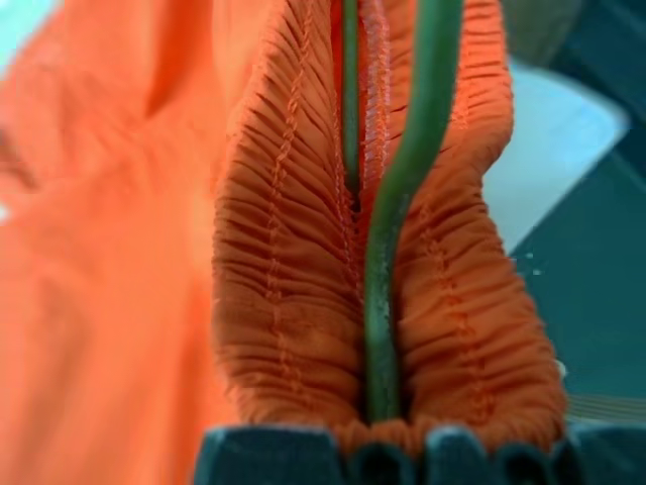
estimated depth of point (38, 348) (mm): 205
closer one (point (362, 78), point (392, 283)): point (392, 283)
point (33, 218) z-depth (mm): 234
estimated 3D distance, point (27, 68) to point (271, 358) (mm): 311
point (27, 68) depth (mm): 277
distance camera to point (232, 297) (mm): 92
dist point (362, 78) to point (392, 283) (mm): 74
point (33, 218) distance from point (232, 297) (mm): 208
